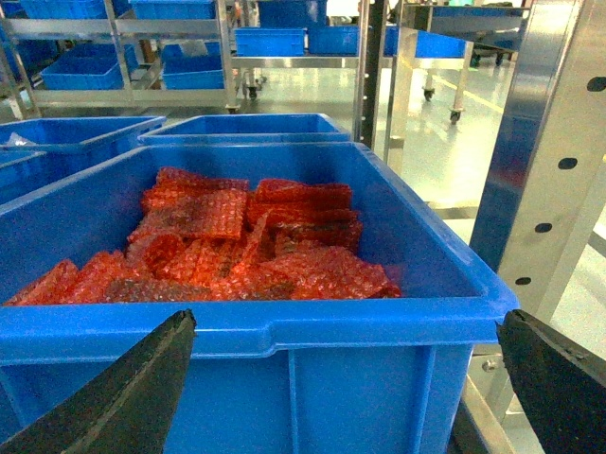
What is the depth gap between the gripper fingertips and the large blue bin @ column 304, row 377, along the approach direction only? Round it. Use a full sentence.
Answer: Measured along the approach axis, the fingertips are short of the large blue bin @ column 304, row 377 by 2 inches.
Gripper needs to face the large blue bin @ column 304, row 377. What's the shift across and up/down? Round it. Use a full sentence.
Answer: For a straight-on approach to the large blue bin @ column 304, row 377, shift the end effector 0 inches left and 3 inches down.
